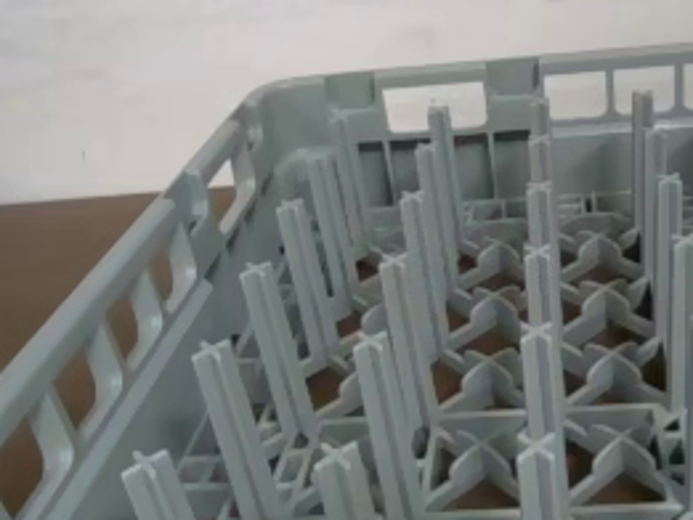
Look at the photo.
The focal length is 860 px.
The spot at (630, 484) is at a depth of 326 millimetres.
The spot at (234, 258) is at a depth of 431 millimetres.
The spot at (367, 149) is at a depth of 535 millimetres.
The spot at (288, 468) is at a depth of 356 millimetres.
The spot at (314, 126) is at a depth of 528 millimetres.
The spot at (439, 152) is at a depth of 481 millimetres.
